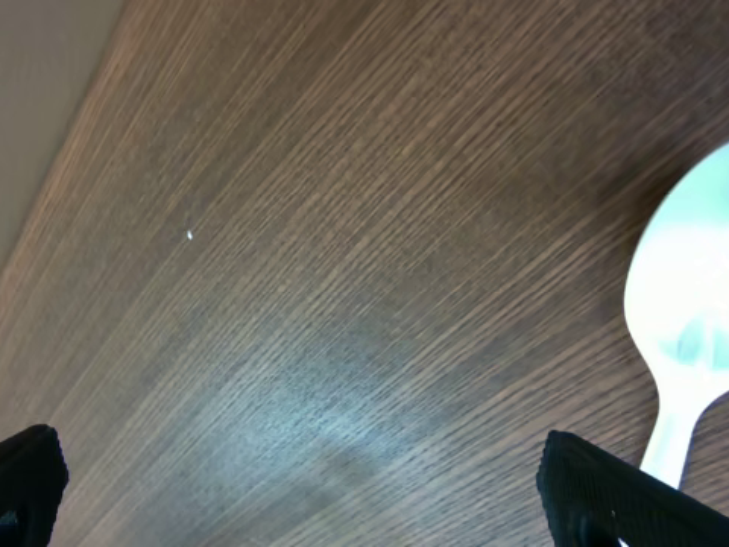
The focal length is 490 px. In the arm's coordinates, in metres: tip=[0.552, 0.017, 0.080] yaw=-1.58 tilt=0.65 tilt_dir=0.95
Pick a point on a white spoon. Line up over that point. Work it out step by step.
White spoon: pixel (708, 281)
Going straight down, the gripper lands at: (437, 357)
Offset right in the picture ≈ 0.072 m
Offset up in the picture ≈ 0.031 m
Picture right, in the arm's axes = (cos(yaw), sin(yaw)) = (cos(-1.58), sin(-1.58)) = (-0.009, -1.000)
Picture up, in the arm's axes = (-sin(yaw), cos(yaw)) = (1.000, -0.009)
Move = offset right × picture right + offset up × picture up = 0.072 × (-0.009, -1.000) + 0.031 × (1.000, -0.009) = (0.030, -0.072) m
New position = tip + move = (0.552, 0.017) + (0.030, -0.072) = (0.582, -0.055) m
Distance to move = √(0.030² + (-0.072)²) = 0.078 m
Lined up to begin with (within 0.02 m)? 0.078 ≥ 0.02, so no
